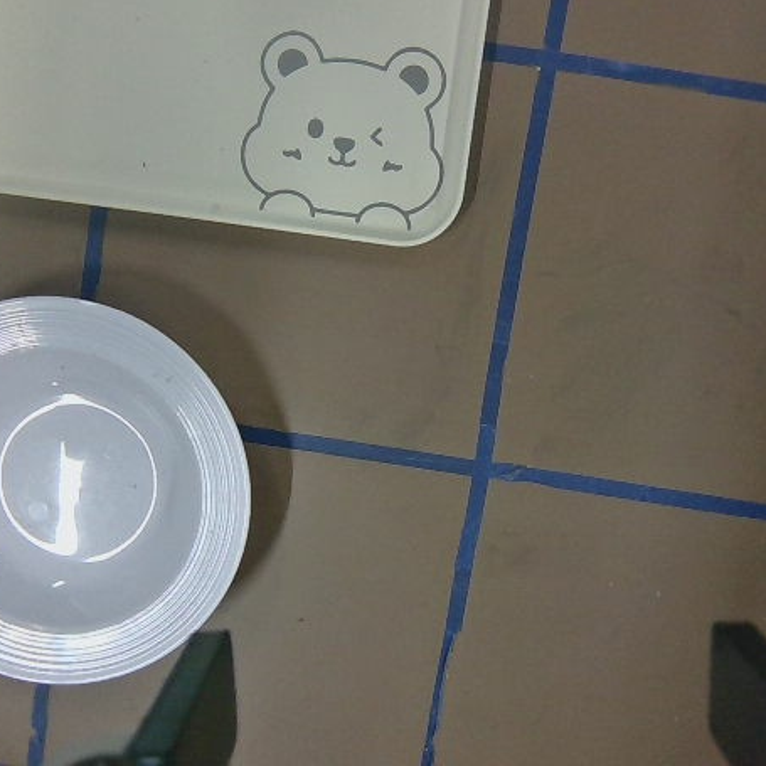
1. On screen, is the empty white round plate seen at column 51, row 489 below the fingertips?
no
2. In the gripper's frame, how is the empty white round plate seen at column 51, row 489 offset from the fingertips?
left: 22.6 cm, then down: 4.7 cm, then forward: 29.5 cm
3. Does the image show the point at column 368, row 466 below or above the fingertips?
above
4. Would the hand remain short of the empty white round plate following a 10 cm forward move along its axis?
yes
